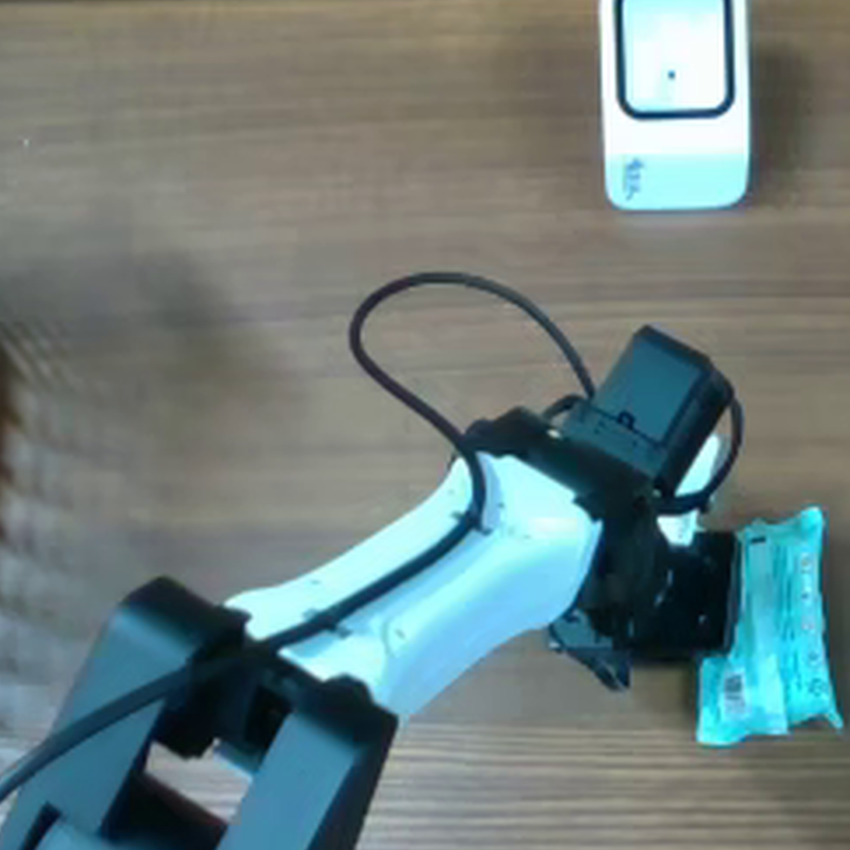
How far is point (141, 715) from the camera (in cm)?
47.8
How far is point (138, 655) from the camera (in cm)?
47.8
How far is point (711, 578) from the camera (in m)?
0.81
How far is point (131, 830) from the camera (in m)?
0.49
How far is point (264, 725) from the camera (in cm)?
50.4
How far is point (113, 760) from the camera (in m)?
0.48
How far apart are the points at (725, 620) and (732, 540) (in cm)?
4.3
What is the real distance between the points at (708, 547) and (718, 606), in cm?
3.3
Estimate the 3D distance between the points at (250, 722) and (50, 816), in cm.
6.6
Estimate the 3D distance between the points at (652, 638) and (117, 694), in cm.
37.2
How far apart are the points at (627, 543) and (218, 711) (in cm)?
21.0
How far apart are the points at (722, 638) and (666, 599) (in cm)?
3.6
